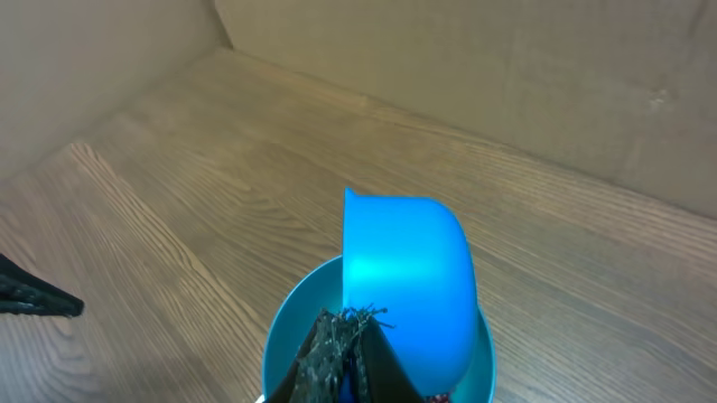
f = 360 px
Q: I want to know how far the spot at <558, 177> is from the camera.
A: 444 millimetres.
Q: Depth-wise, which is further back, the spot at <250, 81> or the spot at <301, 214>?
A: The spot at <250, 81>.
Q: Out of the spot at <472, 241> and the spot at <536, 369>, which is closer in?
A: The spot at <536, 369>.
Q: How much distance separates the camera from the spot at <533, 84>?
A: 411 millimetres.
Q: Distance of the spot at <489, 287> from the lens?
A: 376 millimetres.
